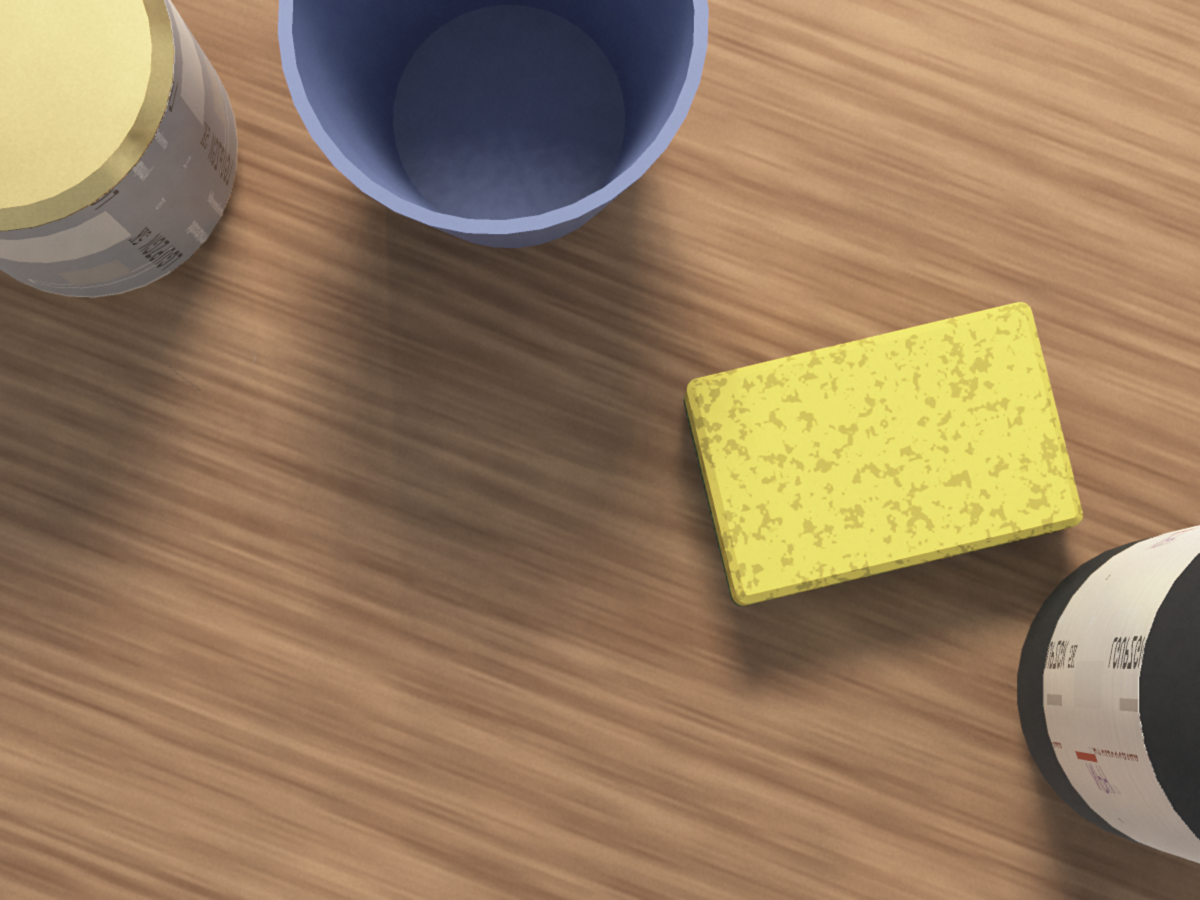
As the crow flies, the cup at (493, 103) to the sponge at (881, 454) is 13.2 cm.
As the crow flies, point (764, 462) to point (583, 105) is 10.4 cm.
As the crow flies, point (1037, 368) to point (710, 472) is 8.2 cm.
As the crow flies, point (927, 325) to point (389, 116) is 14.3 cm.
